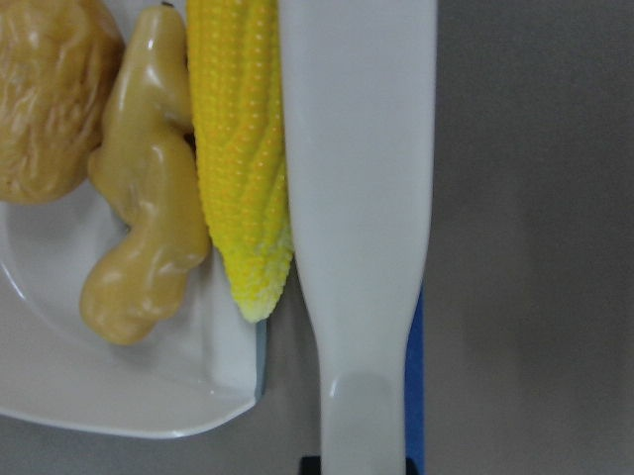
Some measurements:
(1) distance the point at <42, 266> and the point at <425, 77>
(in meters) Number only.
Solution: 0.206
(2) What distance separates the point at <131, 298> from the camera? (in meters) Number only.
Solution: 0.181
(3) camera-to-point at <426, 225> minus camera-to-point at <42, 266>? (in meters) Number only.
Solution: -0.109
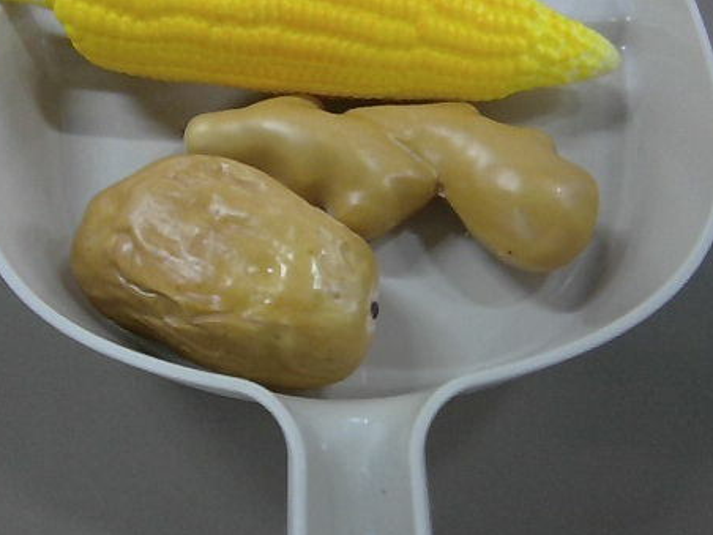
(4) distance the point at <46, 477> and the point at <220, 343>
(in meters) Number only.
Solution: 0.097
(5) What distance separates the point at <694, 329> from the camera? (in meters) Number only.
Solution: 0.267
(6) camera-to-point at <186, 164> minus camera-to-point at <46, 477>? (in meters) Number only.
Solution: -0.035
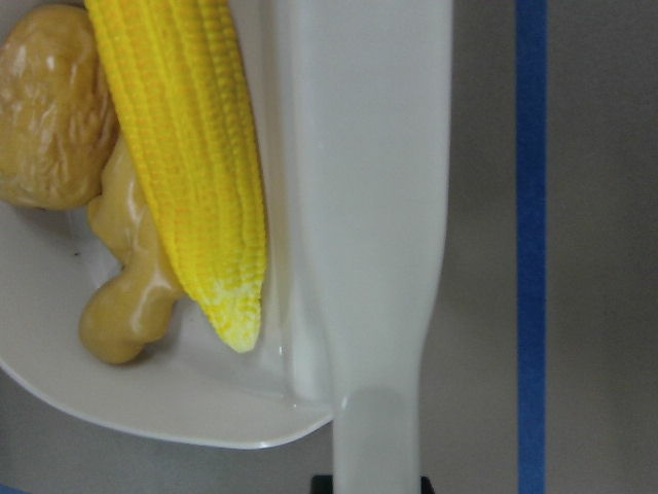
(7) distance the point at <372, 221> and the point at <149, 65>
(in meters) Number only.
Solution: 0.115
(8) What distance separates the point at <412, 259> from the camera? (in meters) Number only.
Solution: 0.134
